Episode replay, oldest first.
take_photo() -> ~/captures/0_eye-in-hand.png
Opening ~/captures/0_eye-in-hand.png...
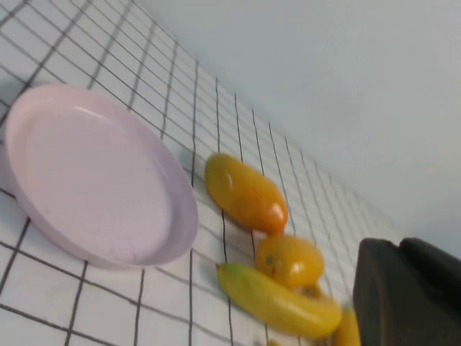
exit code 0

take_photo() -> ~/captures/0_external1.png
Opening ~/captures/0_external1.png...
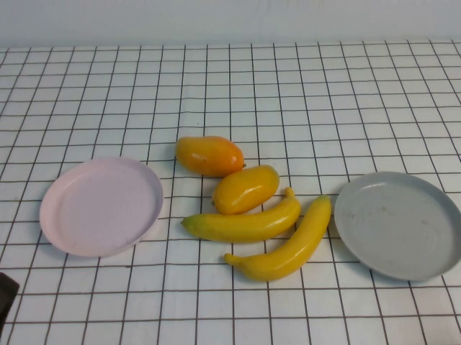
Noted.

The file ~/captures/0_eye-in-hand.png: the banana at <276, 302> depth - 392 millimeters
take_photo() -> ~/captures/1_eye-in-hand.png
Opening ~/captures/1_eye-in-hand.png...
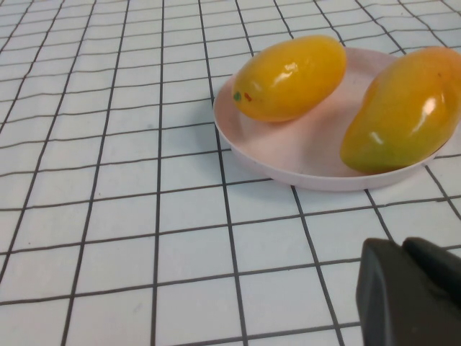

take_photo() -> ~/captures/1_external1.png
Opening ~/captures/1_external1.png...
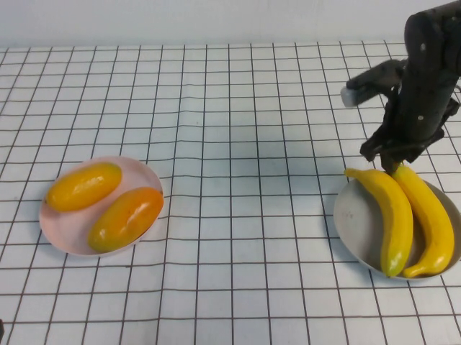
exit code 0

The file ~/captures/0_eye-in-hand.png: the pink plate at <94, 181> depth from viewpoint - 366 millimeters
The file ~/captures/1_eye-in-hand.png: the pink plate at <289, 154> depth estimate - 333 millimeters
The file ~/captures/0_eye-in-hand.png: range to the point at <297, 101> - 815 millimeters
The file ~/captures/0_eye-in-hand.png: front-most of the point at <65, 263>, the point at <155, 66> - the point at <65, 263>
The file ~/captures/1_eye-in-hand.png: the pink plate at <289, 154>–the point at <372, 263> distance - 235 millimeters
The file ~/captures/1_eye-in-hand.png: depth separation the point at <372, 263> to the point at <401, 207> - 183 millimeters
